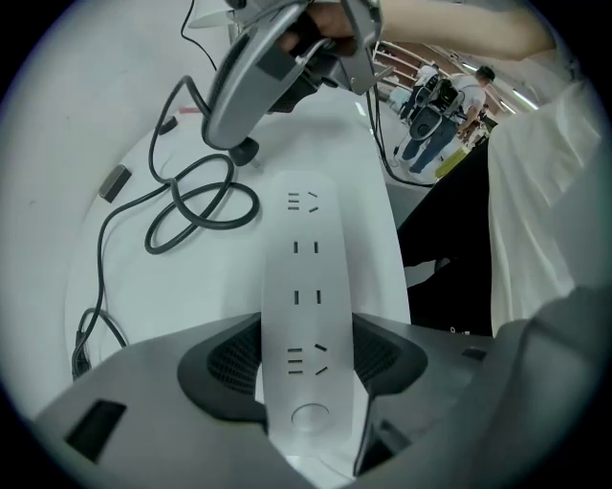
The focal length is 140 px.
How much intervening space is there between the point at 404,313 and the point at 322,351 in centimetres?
9.7

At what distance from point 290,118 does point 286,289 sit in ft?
0.861

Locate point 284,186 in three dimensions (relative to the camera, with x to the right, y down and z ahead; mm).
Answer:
(-16, -44, 106)

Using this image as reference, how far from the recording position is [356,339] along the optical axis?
2.92 inches

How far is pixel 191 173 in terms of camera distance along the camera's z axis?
0.154 m

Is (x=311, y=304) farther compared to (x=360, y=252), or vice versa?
(x=360, y=252)

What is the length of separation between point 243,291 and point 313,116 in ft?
0.942

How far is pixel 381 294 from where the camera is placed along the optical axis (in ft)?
0.398

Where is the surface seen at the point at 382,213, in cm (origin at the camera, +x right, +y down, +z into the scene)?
(8.7, -3.5, 14.9)

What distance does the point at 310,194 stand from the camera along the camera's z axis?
0.347 ft

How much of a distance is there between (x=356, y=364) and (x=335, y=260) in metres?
0.068

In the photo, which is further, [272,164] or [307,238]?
[272,164]

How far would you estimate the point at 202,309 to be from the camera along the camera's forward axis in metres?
0.104

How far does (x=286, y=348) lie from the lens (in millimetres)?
73

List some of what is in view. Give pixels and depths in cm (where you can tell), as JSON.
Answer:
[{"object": "white power strip", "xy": [307, 277], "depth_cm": 9.2}, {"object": "plug", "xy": [246, 151]}]

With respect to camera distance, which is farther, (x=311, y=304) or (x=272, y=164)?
(x=272, y=164)

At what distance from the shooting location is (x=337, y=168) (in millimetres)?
164

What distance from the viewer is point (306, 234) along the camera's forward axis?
0.322ft
